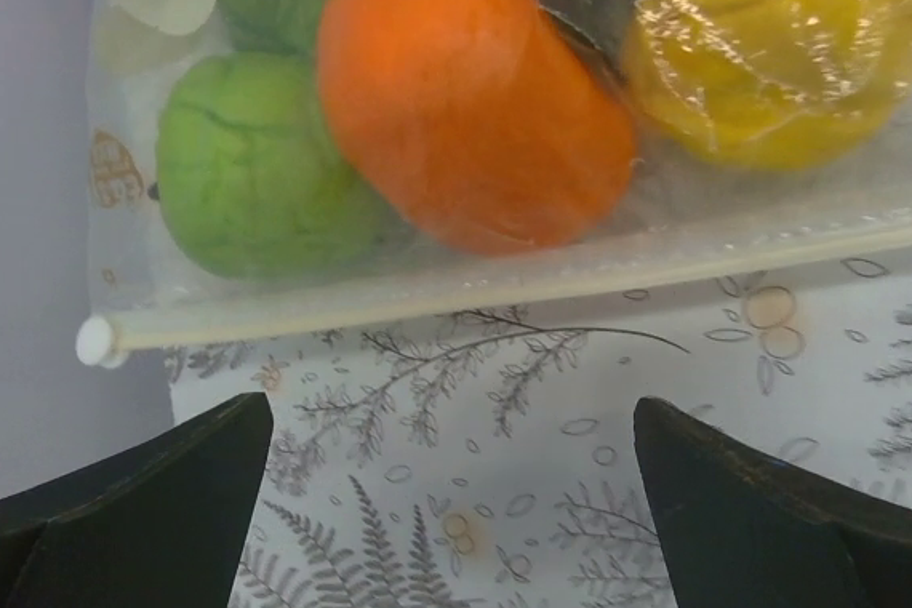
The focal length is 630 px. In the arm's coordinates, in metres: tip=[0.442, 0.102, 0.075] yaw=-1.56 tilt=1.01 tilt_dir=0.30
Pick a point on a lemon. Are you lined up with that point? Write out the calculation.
Lemon: pixel (768, 58)
Spot straight below the gripper: (524, 406)
Gap right in the picture ~ 0.071 m
Gap up in the picture ~ 0.074 m
Picture right, in the arm's axes = (cos(yaw), sin(yaw)) = (cos(-1.56), sin(-1.56)) = (0.011, -1.000)
Picture up, in the arm's axes = (-sin(yaw), cos(yaw)) = (1.000, 0.011)
Move = gap right * picture right + gap up * picture up = 0.071 * (0.011, -1.000) + 0.074 * (1.000, 0.011) = (0.075, -0.070) m
New position = tip + move = (0.442, 0.102) + (0.075, -0.070) = (0.517, 0.032) m
Distance to move = sqrt(0.075**2 + (-0.070)**2) = 0.103 m
Lined up (within 0.02 m)? 0.103 >= 0.02, so no
